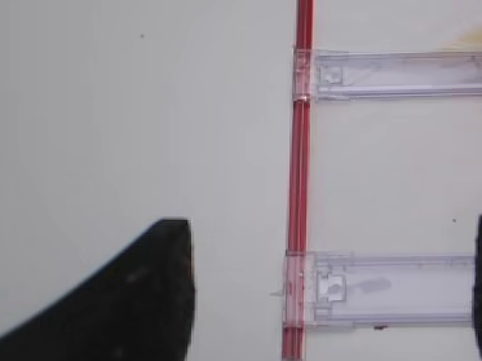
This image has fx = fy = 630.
Q1. Where is the red strip near (300, 132) left-right relative to the gripper fingers, and how far? Answer in mm. A rough figure will do. Answer in a sentence.
A1. I need to move sideways to line up with the red strip near (300, 132), and the move is 16 mm to the left.

Q2. From this vantage point, how far off is the red strip near (300, 132)? Answer in mm. A rough figure will do. Answer in a sentence.
A2. From the viewpoint of this photo, the red strip near (300, 132) is 388 mm away.

